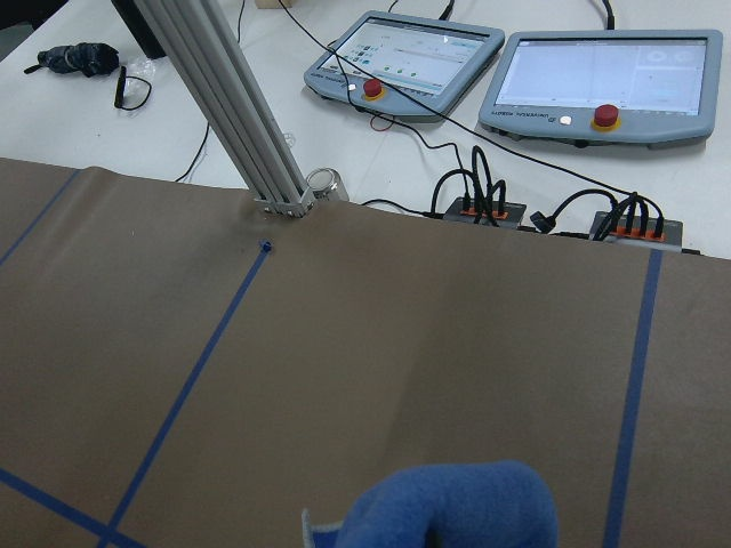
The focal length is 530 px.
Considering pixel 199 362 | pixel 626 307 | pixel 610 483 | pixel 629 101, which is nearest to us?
pixel 610 483

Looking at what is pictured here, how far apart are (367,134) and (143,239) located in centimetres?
38.1

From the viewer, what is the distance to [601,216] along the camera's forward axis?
62.3cm

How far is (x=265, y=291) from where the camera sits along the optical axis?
1.918 ft

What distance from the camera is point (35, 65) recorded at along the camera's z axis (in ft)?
4.334

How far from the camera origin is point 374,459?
44.9 cm

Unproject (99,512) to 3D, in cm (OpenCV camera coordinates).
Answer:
(-24.5, 22.1, 48.4)

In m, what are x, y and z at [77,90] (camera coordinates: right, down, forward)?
(-0.657, -0.412, 1.195)

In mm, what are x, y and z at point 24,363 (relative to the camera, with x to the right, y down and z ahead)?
(-400, 107, 616)

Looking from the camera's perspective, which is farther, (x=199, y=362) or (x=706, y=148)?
(x=706, y=148)

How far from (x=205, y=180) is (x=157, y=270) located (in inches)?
11.40

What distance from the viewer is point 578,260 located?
50.6cm

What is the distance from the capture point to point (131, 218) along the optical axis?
71.6 centimetres

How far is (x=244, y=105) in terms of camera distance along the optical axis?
50.5 cm

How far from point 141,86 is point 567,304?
3.359 ft

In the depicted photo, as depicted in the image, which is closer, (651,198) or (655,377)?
(655,377)

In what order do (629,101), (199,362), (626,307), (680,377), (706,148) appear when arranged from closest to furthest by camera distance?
1. (680,377)
2. (626,307)
3. (199,362)
4. (706,148)
5. (629,101)

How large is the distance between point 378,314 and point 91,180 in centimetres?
52.2

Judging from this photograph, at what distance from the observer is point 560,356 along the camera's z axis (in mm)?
458

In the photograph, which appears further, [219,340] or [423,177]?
[423,177]

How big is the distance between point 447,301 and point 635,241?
0.763ft

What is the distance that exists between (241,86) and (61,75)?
3.368 ft

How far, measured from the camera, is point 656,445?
0.400m
